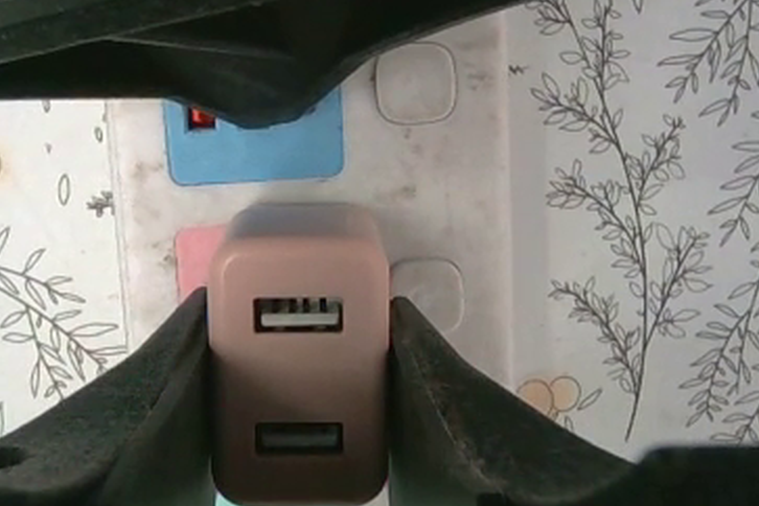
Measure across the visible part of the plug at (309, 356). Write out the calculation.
Actual span ~ 2.5 cm
Endpoints: (212, 356), (387, 356)
Apparent span = 387 - 212 = 175 px
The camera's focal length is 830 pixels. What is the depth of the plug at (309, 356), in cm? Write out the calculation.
Depth = focal length * actual span / apparent span = 830 * 2.5 / 175 = 11.9 cm
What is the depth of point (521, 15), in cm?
18.5
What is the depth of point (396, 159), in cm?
15.8
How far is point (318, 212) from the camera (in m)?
0.142
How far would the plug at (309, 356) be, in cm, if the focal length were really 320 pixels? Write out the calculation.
Depth = focal length * actual span / apparent span = 320 * 2.5 / 175 = 4.6 cm
